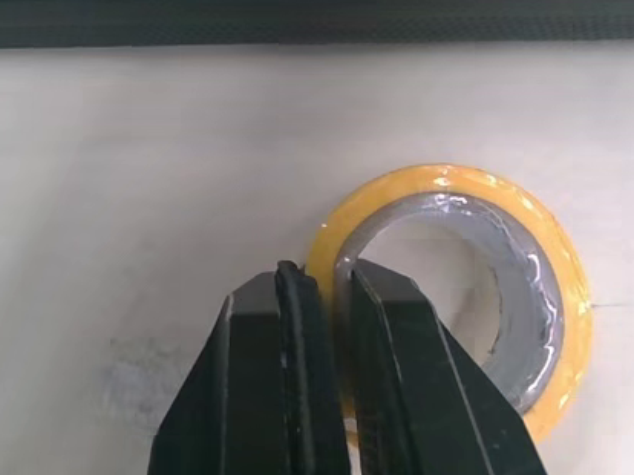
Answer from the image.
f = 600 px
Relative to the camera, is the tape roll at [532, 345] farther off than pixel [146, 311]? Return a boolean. False
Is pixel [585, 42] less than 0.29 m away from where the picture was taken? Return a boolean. True
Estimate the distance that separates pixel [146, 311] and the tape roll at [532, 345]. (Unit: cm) Close to 7.3 cm.
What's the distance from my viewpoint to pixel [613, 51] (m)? The depth is 0.133 m.
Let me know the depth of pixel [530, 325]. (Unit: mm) Pixel [530, 325] sits about 100 mm away.
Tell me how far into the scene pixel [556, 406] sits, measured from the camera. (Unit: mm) It's about 102 mm away.
